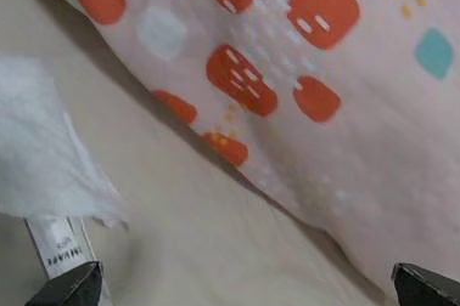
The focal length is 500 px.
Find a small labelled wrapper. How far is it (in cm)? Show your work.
Position in the image: (62, 247)
Opposite edges: (37, 250), (85, 231)
Size in pixels = sqrt((85 - 37)^2 + (250 - 231)^2) = 52 px
Real size ≈ 2.7 cm
Depth = focal length * real size / size in pixels = 500 * 2.7 / 52 = 26.0 cm
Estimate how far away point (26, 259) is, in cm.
26.2
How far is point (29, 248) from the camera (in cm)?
26.4
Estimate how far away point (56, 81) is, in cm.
28.7
